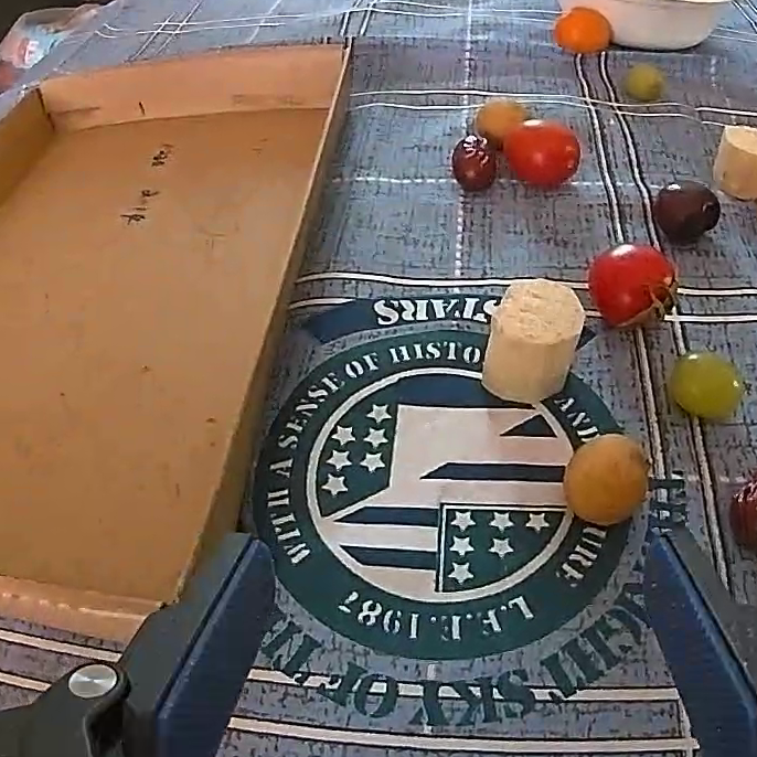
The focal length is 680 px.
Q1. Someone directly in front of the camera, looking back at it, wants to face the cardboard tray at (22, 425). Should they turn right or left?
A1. right

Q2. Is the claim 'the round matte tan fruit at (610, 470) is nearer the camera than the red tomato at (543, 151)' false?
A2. no

